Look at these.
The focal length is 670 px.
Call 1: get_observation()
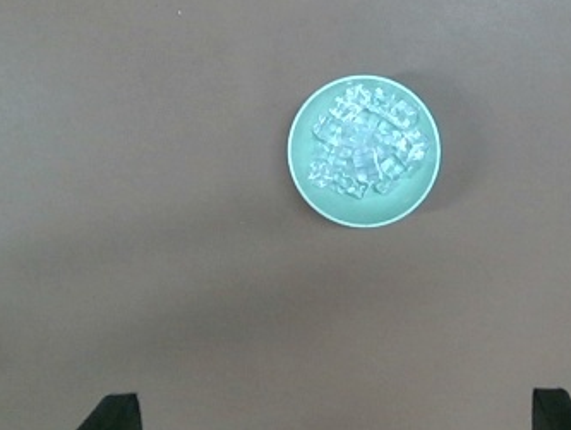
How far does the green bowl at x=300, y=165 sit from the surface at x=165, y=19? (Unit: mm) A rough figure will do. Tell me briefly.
Close to 194 millimetres.
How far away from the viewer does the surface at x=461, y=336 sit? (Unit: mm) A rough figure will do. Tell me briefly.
About 646 millimetres.
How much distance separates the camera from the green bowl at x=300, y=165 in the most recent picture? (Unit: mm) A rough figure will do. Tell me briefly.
Estimated at 607 millimetres.
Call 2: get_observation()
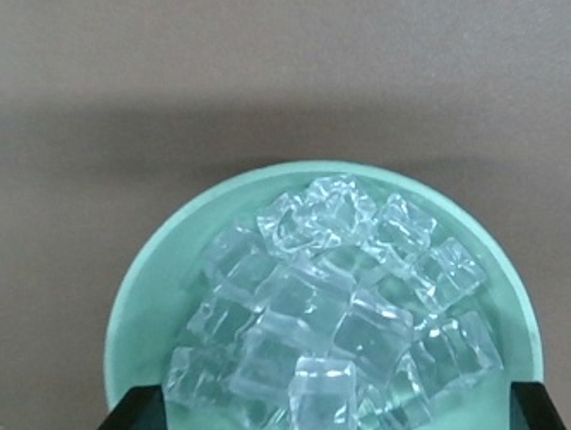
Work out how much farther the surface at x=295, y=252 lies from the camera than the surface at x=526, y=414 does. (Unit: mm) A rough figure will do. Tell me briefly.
Looks like 94 millimetres.
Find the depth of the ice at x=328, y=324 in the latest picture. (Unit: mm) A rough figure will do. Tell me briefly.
Maybe 228 millimetres.
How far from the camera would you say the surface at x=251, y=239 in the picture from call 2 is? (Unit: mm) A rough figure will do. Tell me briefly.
Depth: 221 millimetres.
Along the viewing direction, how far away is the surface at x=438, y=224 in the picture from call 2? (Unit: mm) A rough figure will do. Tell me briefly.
196 millimetres or so.
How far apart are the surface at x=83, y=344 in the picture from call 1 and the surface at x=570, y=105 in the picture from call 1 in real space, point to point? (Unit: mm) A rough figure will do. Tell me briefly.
Estimated: 539 millimetres.
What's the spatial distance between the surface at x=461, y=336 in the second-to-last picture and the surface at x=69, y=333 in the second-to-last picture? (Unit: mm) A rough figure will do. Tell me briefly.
I'd say 398 millimetres.
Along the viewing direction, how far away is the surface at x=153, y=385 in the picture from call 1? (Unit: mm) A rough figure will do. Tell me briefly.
Its depth is about 718 millimetres.
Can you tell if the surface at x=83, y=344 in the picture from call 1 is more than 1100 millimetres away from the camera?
no
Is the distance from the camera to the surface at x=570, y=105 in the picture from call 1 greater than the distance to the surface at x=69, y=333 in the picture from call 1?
no
